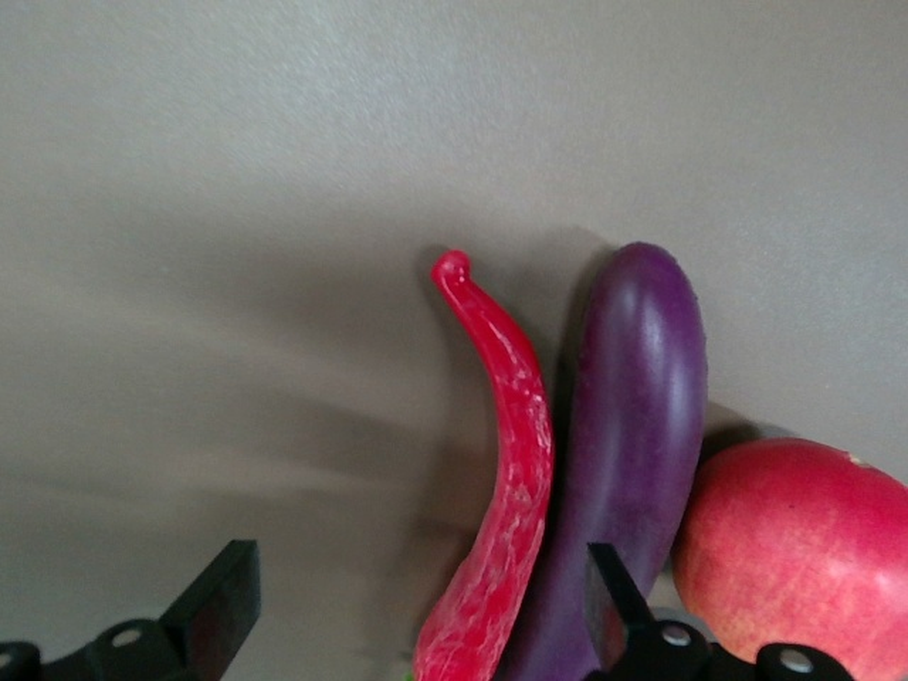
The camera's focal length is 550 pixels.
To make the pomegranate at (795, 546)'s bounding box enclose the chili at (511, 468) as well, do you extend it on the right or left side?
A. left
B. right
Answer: A
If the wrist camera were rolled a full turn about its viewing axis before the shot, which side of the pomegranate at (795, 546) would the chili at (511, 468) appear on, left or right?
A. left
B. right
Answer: A
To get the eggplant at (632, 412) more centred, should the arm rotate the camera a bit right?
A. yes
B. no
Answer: A
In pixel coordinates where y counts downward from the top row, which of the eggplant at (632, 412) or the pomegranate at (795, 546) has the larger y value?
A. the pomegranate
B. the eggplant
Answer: A
